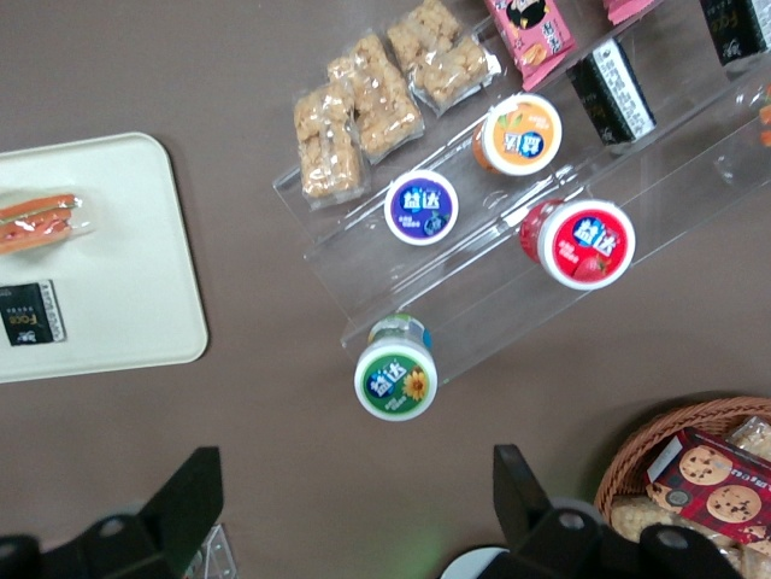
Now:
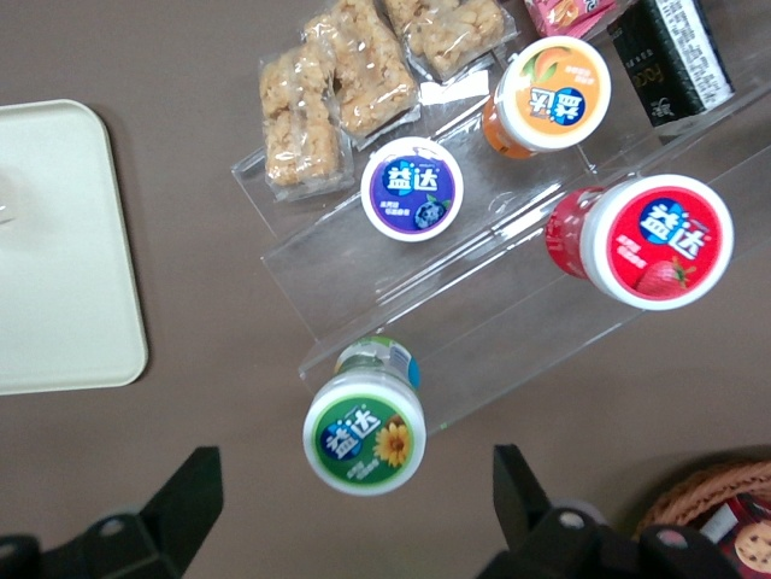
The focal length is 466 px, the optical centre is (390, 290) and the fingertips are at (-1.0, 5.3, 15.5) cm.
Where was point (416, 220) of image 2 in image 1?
[424, 229]
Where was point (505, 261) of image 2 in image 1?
[491, 255]
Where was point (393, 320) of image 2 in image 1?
[409, 302]
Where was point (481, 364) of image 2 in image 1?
[476, 332]
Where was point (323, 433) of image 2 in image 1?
[368, 379]
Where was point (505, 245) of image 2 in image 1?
[491, 243]
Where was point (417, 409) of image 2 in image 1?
[431, 362]
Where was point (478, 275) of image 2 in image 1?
[472, 266]
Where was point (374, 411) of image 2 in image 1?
[402, 363]
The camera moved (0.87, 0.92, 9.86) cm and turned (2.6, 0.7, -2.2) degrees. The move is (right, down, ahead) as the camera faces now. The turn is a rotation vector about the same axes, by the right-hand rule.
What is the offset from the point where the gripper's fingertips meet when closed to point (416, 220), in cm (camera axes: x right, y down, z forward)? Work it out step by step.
In image 1: (424, 229)
Lens distortion: small
Corrected for the turn = (424, 229) rotated by (-2.6, -0.7, 2.2) degrees = (420, 252)
Shift in y = 252 − 220 = 32 px
Pixels from centre = 252 − 290 = -38 px
Depth = (focal length × move down − pixels from centre × move ahead) / shift = (466 × 0.92 − (-38) × 9.86) / 32 = (428.72 − (-374.68)) / 32 = 803.4 / 32 = 25.1 cm
Right of the camera = (x − centre x) × depth / focal length = (416 − 390) × 25.1 / 466 = 1.4 cm
Down from the camera = (y − centre y) × depth / focal length = (220 − 290) × 25.1 / 466 = -3.8 cm
From the fingertips = (right, down, depth) − fingertips = (1.4, -3.8, 25.1) − (-1.0, 5.3, 15.5) = (2.4, -9.1, 9.6) cm
If I closed now, would that point be between the fingertips? no
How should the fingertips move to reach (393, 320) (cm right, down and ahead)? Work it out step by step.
In image 1: (409, 302)
Lens distortion: small
Corrected for the turn = (409, 302) rotated by (-2.6, -0.7, 2.2) degrees = (402, 324)
Shift in x = 402 − 393 = 9 px, too small to triangulate
Depth by eye ≈ 28.2 cm
Right of the camera = (x − centre x) × depth / focal length = (393 − 390) × 28.2 / 466 = 0.2 cm
Down from the camera = (y − centre y) × depth / focal length = (320 − 290) × 28.2 / 466 = 1.8 cm
From the fingertips = (right, down, depth) − fingertips = (0.2, 1.8, 28.2) − (-1.0, 5.3, 15.5) = (1.2, -3.5, 12.7) cm
If I closed now, would that point be between the fingertips? no
